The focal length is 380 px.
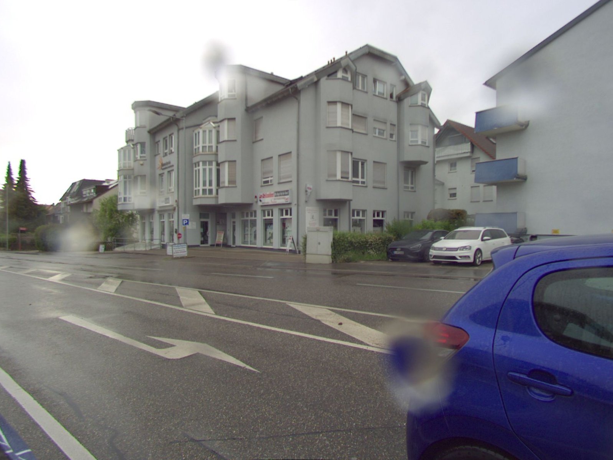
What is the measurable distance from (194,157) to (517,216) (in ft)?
68.7

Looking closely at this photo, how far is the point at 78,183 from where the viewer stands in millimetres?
73182

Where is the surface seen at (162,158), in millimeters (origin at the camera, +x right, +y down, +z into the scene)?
(-11879, -5690, 31104)

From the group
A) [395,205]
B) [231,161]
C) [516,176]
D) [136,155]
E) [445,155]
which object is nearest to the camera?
[516,176]

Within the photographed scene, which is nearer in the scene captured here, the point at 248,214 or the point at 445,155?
the point at 248,214

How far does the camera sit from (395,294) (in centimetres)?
871

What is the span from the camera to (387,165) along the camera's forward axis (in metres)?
26.9

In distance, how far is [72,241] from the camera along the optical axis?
39.7m

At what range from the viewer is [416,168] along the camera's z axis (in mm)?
28945

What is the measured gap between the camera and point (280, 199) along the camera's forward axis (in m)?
23.2

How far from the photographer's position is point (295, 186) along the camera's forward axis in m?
22.3

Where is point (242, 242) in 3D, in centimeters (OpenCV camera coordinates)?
(-468, 86, 2769)

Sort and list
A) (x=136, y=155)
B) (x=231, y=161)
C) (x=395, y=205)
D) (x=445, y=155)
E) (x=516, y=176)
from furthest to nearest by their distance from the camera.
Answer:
(x=445, y=155) > (x=136, y=155) > (x=395, y=205) > (x=231, y=161) > (x=516, y=176)

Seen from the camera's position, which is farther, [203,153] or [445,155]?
[445,155]

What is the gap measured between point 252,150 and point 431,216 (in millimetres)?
13013

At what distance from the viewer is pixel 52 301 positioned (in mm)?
8466

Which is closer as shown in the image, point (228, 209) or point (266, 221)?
point (266, 221)

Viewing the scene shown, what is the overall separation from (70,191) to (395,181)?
71379 mm

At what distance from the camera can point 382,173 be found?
87.5 feet

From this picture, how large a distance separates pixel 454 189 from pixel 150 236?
30.4 meters

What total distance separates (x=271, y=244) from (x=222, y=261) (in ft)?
19.0

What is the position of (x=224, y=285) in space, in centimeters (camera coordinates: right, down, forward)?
(-233, 152, 1080)

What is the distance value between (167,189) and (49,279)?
18097mm
